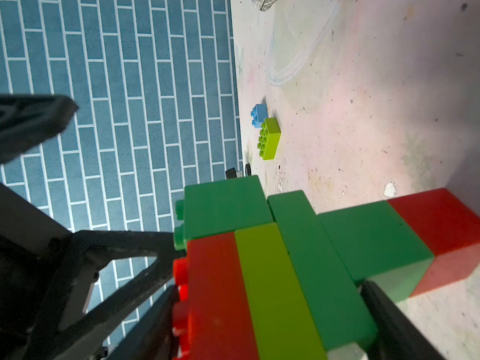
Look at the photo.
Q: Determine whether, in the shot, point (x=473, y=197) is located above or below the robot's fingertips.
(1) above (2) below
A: 1
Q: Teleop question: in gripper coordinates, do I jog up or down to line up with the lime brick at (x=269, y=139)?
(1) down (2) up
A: 1
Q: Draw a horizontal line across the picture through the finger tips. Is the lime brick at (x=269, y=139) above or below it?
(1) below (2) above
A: 2
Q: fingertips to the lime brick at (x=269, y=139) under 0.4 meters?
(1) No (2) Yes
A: 2
